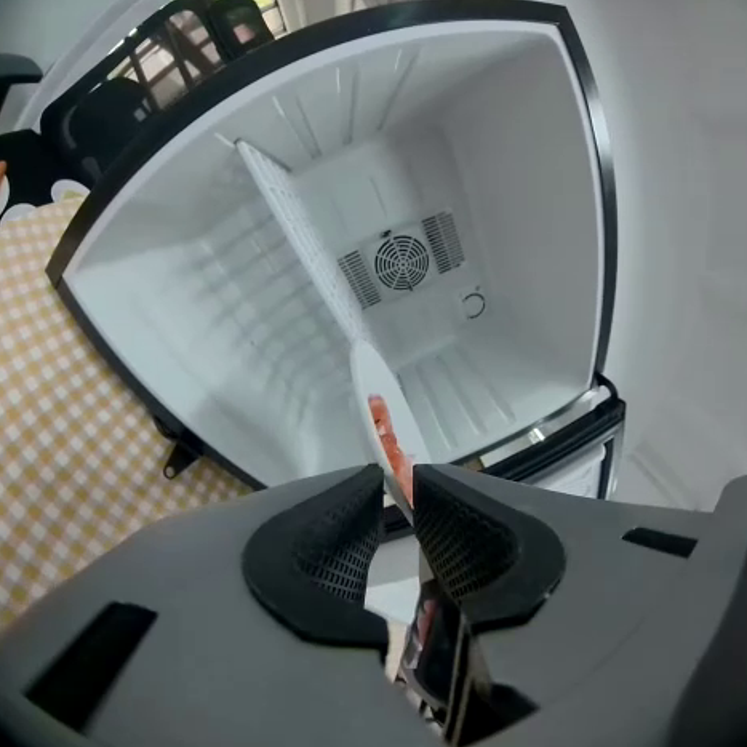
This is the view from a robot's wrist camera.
[request] Jaw opening for the fan vent located at (x=403, y=259)?
a) 8 cm
b) 11 cm
[reply] a
[request] I want to know how far the fan vent located at (x=403, y=259) is from the camera.
a) 34 cm
b) 19 cm
[reply] a
